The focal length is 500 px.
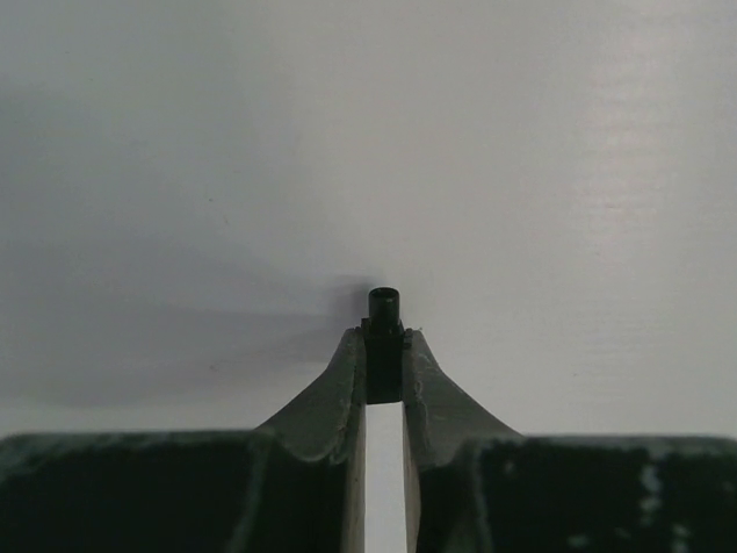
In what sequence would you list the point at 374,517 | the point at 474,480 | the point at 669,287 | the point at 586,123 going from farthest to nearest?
the point at 374,517, the point at 669,287, the point at 586,123, the point at 474,480

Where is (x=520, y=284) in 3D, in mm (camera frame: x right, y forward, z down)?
(46, 149, 2)

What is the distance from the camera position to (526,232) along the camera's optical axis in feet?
0.46

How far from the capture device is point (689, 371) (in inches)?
6.39

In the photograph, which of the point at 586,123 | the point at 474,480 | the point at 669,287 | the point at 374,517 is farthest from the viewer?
the point at 374,517

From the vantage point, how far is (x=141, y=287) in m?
0.16

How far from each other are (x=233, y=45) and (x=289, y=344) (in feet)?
0.29

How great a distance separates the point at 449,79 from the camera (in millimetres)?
121

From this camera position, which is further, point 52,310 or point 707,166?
point 52,310

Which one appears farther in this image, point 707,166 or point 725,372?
point 725,372

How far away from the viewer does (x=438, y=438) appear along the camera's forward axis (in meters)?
0.07

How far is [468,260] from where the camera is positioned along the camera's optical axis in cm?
14.6

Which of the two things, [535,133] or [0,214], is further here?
[0,214]

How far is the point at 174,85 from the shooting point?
0.13m

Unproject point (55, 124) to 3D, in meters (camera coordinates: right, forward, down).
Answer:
(-0.081, 0.133, -0.039)

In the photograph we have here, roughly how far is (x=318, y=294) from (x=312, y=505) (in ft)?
0.35

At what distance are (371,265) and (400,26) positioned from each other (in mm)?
64

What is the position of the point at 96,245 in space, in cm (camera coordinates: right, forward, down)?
(-8.0, 15.1, -0.9)

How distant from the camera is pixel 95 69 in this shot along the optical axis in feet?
0.41

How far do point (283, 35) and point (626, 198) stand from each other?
0.323 ft

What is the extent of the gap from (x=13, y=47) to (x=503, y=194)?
0.418ft

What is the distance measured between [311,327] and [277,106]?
69mm

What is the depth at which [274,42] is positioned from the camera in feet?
0.39
